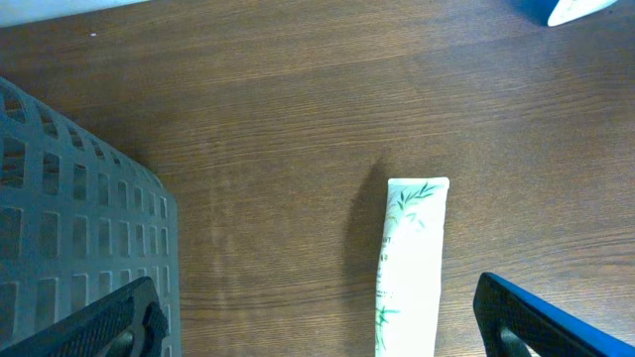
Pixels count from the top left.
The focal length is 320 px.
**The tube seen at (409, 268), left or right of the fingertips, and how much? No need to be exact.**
Probably 8 cm to the right.

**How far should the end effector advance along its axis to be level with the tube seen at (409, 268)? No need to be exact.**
16 cm forward.

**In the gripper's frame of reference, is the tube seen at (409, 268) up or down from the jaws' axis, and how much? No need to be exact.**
Go 13 cm down.

